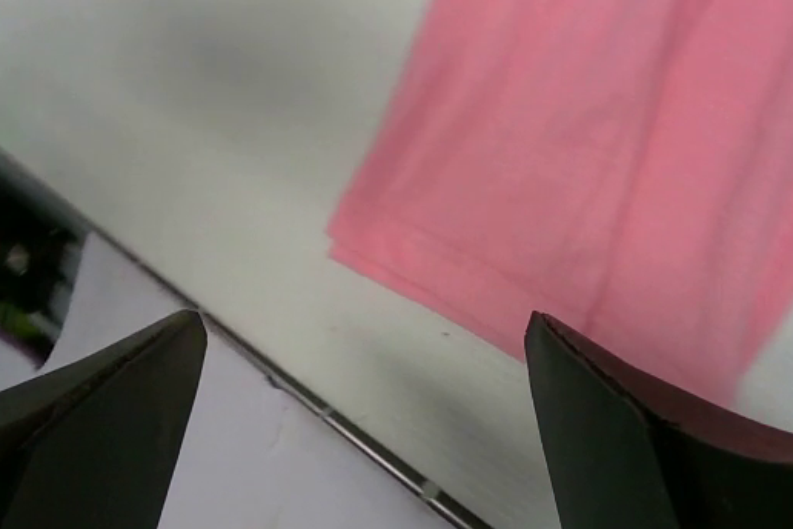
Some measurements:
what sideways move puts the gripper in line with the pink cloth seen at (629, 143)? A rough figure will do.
right: 4 inches
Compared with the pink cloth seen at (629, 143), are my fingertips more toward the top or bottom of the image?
bottom
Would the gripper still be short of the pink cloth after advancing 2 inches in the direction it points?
yes
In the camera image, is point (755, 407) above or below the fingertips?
below
